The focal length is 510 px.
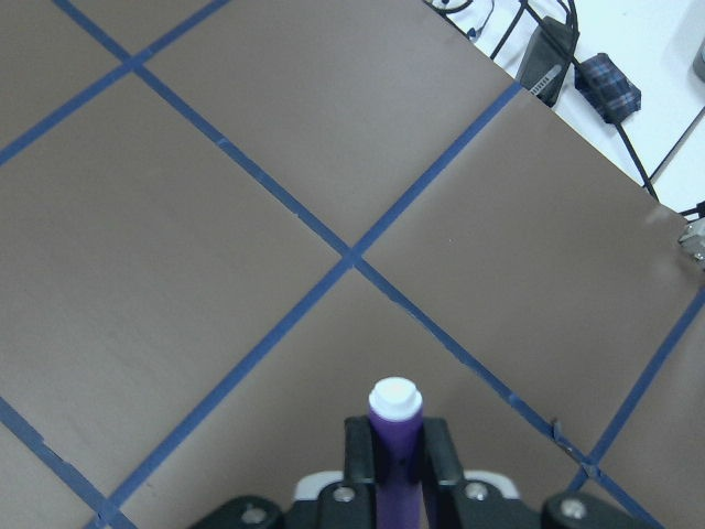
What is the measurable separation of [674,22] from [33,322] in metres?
0.766

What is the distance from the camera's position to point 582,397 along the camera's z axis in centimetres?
40.5

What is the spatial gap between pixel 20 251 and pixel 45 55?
15.7 centimetres

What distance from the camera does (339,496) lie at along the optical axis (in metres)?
0.113

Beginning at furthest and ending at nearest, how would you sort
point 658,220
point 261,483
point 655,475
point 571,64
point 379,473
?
point 571,64, point 658,220, point 655,475, point 261,483, point 379,473

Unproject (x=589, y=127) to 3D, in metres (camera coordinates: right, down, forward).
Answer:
(0.258, -0.153, 0.562)

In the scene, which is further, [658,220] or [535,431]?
[658,220]

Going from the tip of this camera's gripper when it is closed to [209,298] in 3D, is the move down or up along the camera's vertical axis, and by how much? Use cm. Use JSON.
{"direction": "up", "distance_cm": 3.5}

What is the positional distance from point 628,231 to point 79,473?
467mm

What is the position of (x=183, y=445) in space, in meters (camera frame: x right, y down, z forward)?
(-0.115, 0.119, 0.340)

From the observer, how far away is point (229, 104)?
0.411 m

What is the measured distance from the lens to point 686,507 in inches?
15.69

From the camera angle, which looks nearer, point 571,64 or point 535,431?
point 535,431

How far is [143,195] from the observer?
0.379 metres

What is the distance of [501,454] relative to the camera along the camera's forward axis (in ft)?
1.249

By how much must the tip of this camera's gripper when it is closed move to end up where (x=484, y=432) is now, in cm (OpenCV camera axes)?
(8.4, 6.7, 22.2)

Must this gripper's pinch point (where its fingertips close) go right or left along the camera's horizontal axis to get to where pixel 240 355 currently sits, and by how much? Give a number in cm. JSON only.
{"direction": "left", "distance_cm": 9.4}

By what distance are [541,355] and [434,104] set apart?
0.760ft

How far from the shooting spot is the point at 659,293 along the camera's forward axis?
1.458ft

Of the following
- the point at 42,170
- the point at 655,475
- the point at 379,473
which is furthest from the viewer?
the point at 655,475

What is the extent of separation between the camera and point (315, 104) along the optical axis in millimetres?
426

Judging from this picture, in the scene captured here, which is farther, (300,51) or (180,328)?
(300,51)

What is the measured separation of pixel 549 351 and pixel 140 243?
325 mm

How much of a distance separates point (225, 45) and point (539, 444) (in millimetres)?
405

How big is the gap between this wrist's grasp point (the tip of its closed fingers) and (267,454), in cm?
21.4

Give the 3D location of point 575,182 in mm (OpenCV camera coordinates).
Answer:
(197, -75, 458)

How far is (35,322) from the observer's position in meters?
0.342
